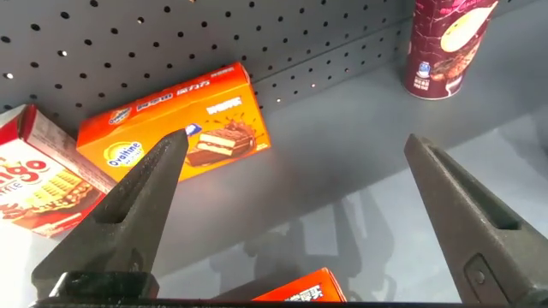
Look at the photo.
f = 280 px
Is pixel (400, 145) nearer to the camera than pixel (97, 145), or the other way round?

pixel (97, 145)

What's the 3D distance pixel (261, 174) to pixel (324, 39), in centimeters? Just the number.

17.6

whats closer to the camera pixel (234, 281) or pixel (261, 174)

pixel (234, 281)

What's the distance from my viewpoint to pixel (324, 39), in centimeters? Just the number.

33.6

